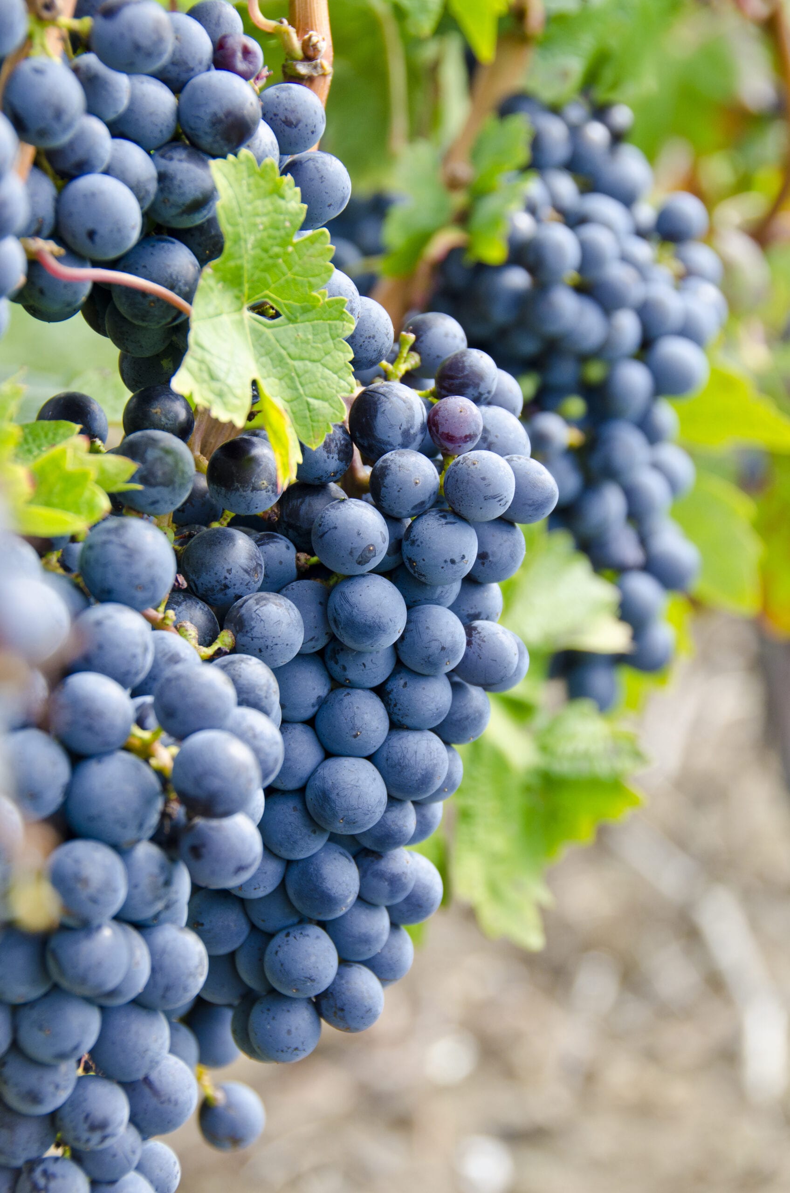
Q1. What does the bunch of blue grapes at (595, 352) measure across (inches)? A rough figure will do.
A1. It measures about 4 in.

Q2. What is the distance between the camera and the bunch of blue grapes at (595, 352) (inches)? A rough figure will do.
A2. Somewhere near 16 in.

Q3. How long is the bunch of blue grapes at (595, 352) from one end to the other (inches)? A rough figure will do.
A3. About 6 in, I think.

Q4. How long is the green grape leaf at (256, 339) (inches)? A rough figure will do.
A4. Roughly 2 in.

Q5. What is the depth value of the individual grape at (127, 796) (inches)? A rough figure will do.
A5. 9 in or so.

